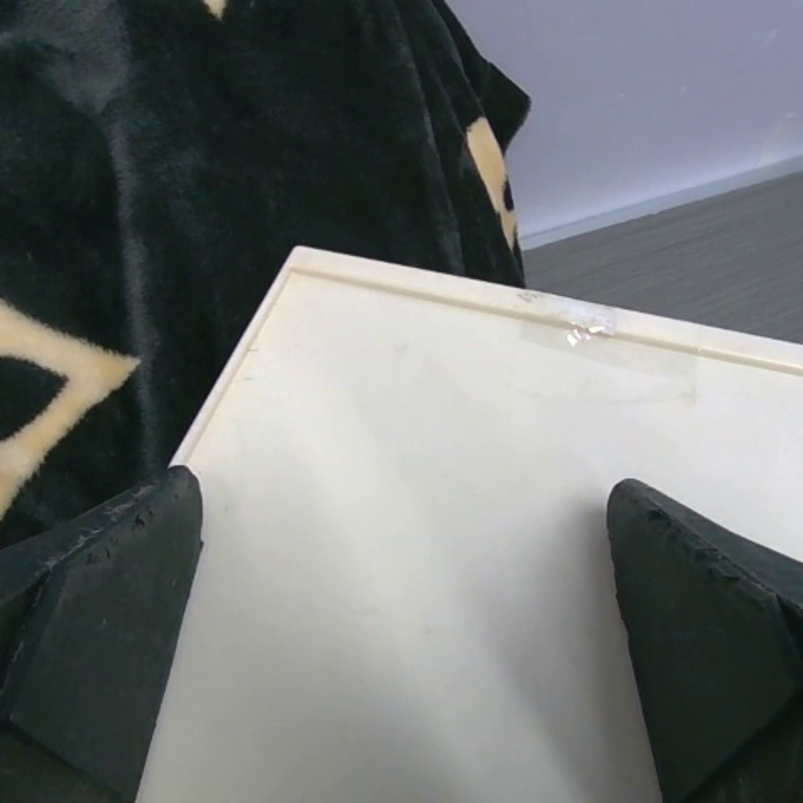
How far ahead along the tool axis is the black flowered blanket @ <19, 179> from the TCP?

12.8 centimetres

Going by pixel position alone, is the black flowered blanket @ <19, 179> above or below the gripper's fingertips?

above

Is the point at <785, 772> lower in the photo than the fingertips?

yes

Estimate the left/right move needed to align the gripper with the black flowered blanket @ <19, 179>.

left 12.7 centimetres

